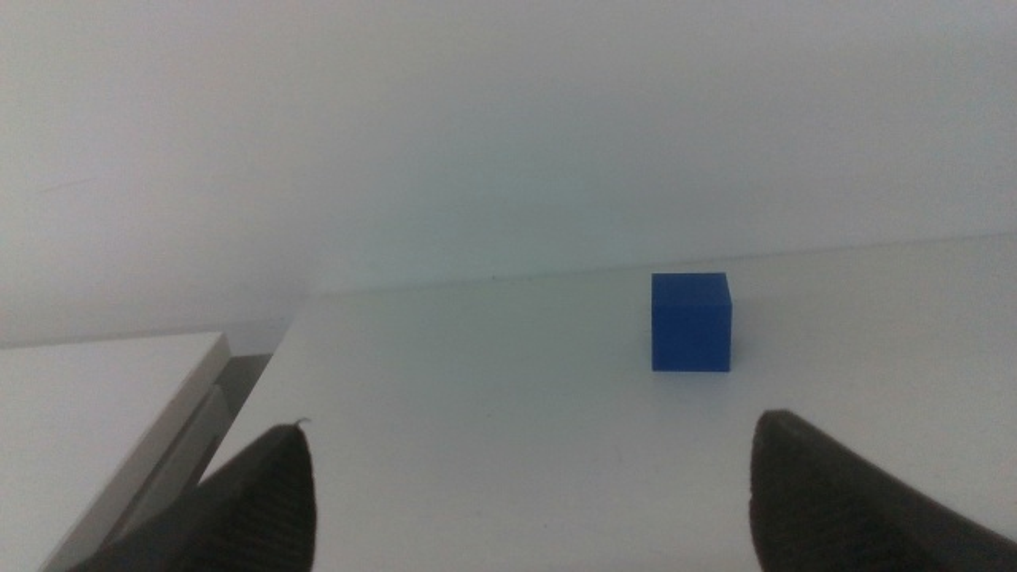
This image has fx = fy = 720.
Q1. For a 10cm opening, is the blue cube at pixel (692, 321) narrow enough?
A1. yes

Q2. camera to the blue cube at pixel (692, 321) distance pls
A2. 47cm

